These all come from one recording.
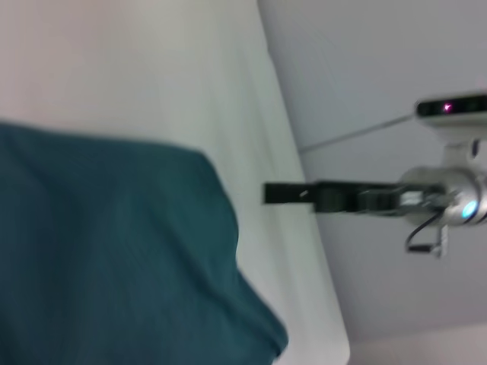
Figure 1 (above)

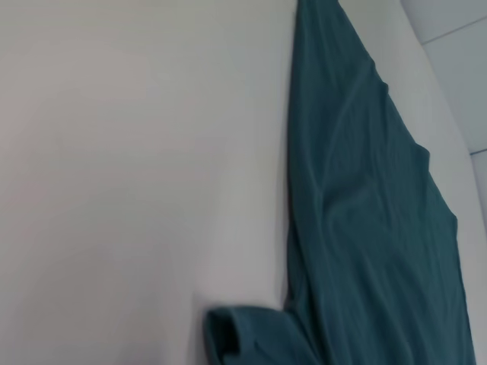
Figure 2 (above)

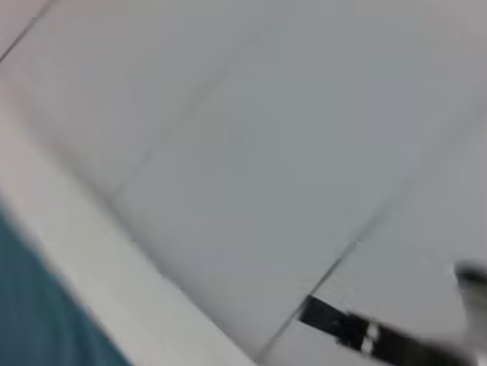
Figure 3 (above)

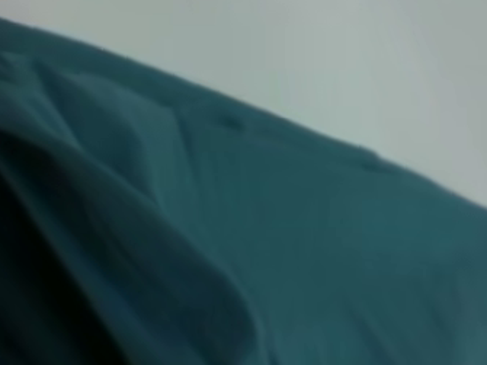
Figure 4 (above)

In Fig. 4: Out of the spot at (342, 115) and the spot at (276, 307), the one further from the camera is the spot at (342, 115).
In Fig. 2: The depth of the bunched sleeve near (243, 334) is 230 mm.
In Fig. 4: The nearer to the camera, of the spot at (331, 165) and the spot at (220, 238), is the spot at (220, 238).
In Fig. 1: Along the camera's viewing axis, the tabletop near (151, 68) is 437 mm out.
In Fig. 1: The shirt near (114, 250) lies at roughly 300 mm from the camera.
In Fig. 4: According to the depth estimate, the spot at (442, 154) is 617 mm from the camera.
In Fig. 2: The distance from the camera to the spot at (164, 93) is 234 mm.
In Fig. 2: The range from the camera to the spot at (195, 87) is 258 mm.
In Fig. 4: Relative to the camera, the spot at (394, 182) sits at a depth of 505 mm.
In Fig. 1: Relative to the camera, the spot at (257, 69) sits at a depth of 792 mm.
